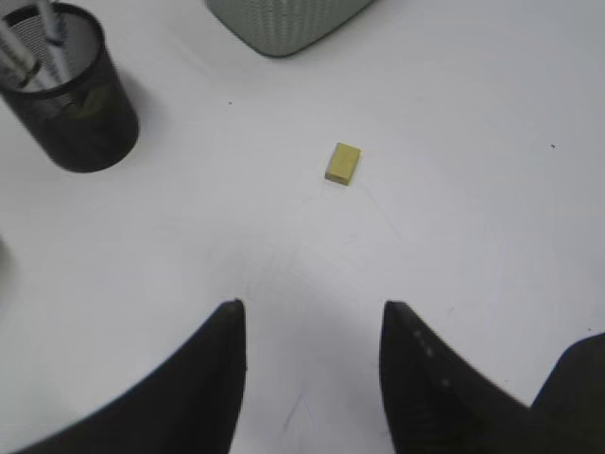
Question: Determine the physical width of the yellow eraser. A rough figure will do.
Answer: 2 cm

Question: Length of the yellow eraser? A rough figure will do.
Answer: 3 cm

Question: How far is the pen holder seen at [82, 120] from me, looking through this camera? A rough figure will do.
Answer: 34 cm

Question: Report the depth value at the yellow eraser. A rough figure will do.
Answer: 38 cm

